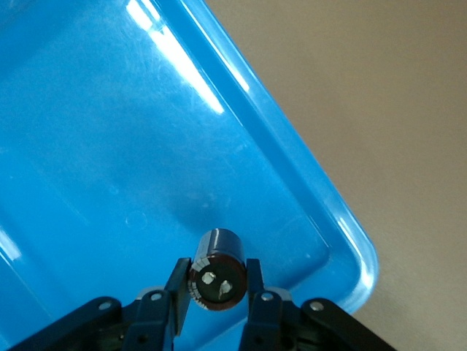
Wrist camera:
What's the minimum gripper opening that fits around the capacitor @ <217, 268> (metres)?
~0.028 metres
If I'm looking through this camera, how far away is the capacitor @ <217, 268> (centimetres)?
~13.9 centimetres
